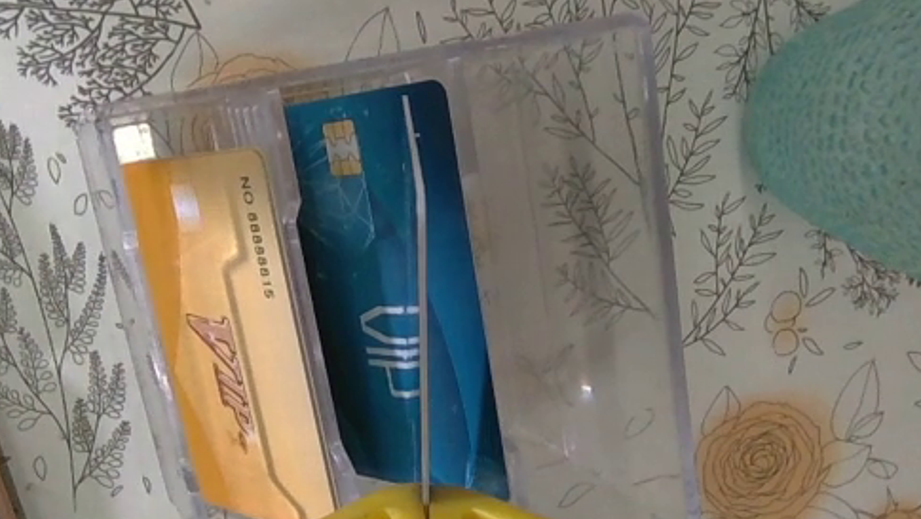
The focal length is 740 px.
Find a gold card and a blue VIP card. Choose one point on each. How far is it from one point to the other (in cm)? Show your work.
Gold card: at (211, 249), depth ≈ 15.7 cm
Blue VIP card: at (346, 139), depth ≈ 14.8 cm
Gap across the image ≈ 3.7 cm
Depth gap = 15.7 - 14.8 = 0.9 cm
Distance = √(gap across the image² + depth gap²) = √(3.7² + 0.9²) = 3.8 cm
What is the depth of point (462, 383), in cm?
14.6
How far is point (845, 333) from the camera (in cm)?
21.5
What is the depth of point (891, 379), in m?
0.220
